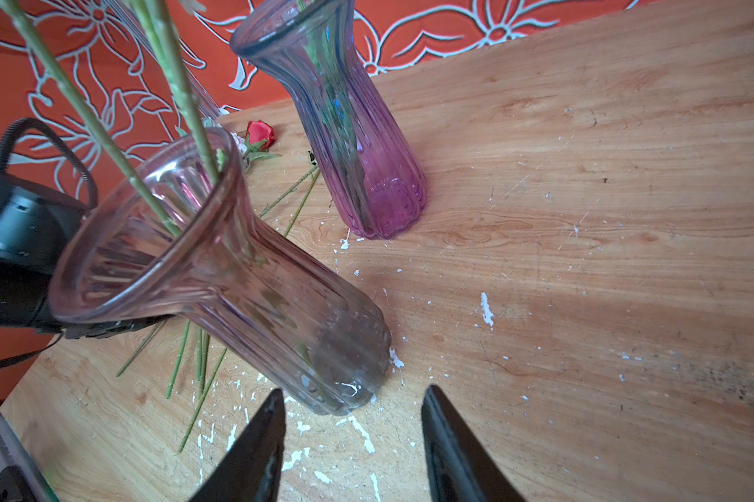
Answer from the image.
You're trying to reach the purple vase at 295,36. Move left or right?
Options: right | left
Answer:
left
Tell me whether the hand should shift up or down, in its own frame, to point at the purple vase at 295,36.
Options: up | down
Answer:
up
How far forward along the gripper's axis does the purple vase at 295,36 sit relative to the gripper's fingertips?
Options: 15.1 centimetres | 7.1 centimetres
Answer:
15.1 centimetres
